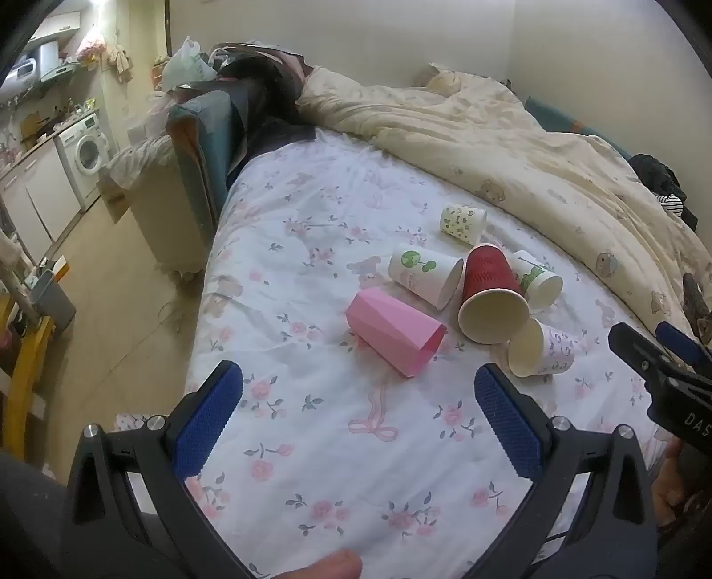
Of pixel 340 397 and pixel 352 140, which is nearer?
pixel 340 397

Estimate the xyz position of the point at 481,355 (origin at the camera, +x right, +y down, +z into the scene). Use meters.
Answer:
(0.149, 0.084, 0.301)

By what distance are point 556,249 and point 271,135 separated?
2.717 ft

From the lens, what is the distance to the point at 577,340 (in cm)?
30.7

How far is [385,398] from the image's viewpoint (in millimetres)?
260

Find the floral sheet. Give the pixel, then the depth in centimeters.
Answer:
[312, 214], 45.6 centimeters

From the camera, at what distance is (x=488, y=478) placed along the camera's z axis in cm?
19.9

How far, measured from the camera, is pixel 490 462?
0.21 metres

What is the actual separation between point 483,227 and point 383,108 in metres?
0.53

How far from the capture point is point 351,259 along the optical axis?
0.39 m

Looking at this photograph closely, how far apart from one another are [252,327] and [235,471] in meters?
0.16

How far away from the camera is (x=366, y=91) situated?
3.313 feet

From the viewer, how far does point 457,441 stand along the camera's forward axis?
0.23 meters

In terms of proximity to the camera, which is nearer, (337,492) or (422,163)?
(337,492)

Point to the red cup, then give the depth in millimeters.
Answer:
(490, 296), 272 millimeters

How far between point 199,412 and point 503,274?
31.8 centimetres

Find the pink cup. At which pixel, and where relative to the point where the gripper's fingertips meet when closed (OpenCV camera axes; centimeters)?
(394, 336), offset (3.5, 1.3, 12.5)

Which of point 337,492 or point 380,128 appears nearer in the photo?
point 337,492

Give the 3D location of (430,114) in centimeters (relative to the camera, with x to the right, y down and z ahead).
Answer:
(23.3, -54.7, 73.1)

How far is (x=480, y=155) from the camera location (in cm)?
53.2
